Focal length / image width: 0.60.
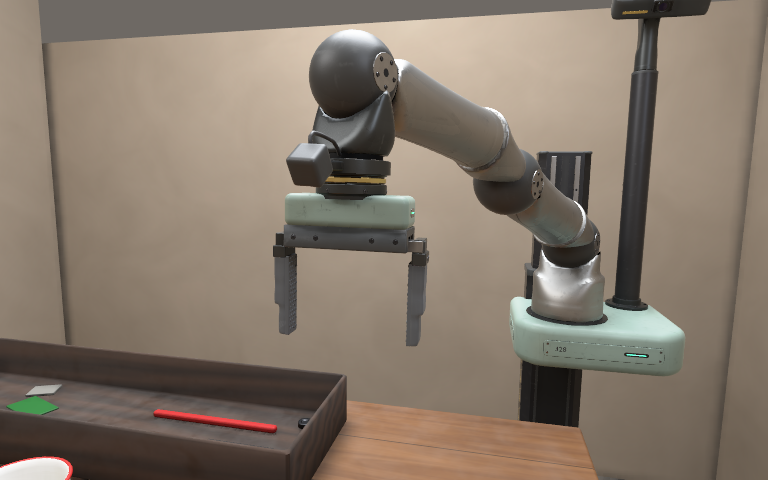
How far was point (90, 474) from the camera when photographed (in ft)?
2.271

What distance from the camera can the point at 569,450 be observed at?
30.98 inches

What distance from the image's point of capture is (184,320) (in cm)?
225.4

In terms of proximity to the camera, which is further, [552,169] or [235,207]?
[235,207]

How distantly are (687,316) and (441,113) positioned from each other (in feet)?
5.683

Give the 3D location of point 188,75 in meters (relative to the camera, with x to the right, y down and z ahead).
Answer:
(-0.866, -0.728, 2.090)

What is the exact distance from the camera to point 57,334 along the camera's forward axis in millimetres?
2356

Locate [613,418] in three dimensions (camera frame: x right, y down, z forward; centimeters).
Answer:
(90.9, 70.7, 187.0)

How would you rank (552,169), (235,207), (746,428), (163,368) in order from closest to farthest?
(163,368)
(552,169)
(746,428)
(235,207)

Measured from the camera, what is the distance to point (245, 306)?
2.172 metres

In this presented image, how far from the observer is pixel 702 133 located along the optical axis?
1.679m

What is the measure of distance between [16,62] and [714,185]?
2.910 meters

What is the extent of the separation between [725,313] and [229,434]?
5.847 feet

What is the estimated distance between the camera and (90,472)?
692mm

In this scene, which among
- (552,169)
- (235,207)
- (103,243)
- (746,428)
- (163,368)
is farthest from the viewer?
(103,243)

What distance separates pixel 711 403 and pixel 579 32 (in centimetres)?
147.4

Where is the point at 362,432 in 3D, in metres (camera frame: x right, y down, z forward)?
(-0.038, 0.341, 0.835)

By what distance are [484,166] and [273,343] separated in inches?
69.97

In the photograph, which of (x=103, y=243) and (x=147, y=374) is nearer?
(x=147, y=374)

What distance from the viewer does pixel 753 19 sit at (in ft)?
5.261

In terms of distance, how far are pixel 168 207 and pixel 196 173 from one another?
220 millimetres

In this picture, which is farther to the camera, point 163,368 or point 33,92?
point 33,92

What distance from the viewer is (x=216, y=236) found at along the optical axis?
2.159m
